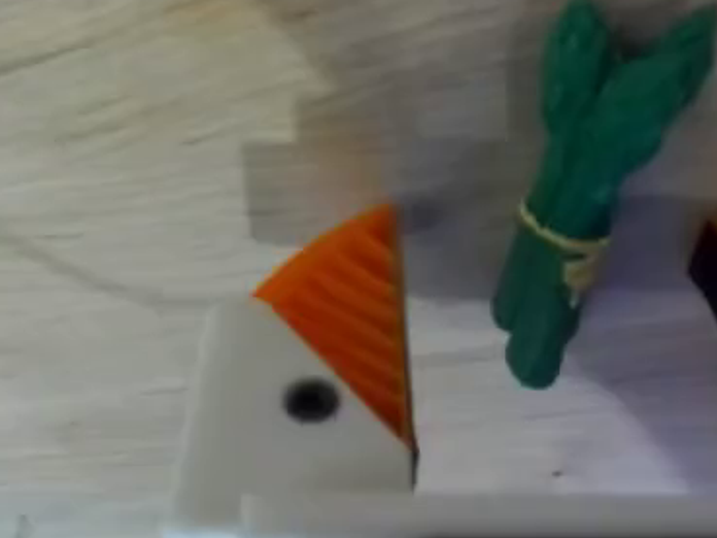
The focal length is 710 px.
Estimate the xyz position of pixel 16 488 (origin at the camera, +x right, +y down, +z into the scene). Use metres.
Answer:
(-0.139, 0.089, 0.295)

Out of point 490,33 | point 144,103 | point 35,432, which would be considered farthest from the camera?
point 35,432

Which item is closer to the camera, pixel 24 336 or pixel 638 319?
pixel 638 319

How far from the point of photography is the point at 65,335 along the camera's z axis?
243 mm

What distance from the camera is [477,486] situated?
0.846ft

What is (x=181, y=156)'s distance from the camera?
0.198 metres

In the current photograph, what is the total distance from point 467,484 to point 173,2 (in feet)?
0.614

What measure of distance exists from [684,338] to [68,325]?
0.647 feet

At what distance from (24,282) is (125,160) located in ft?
0.206

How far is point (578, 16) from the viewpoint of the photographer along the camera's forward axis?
171mm

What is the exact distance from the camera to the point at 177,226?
0.212 m

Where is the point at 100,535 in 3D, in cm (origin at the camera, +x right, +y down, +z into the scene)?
(-10.8, 11.1, 30.2)

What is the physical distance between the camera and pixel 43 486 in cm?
29.1

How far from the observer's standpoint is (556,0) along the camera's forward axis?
157 mm

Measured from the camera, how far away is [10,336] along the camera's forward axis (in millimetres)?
246

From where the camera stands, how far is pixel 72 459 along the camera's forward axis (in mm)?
280

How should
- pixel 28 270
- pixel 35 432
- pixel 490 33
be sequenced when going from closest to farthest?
pixel 490 33
pixel 28 270
pixel 35 432

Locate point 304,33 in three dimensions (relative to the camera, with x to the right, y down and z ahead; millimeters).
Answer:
(-13, -57, 170)

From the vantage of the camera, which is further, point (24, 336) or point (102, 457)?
point (102, 457)

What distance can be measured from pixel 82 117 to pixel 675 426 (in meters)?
0.205

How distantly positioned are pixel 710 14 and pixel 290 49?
0.096 metres

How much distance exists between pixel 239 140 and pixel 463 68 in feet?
0.206

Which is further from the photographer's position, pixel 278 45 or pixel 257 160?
pixel 257 160
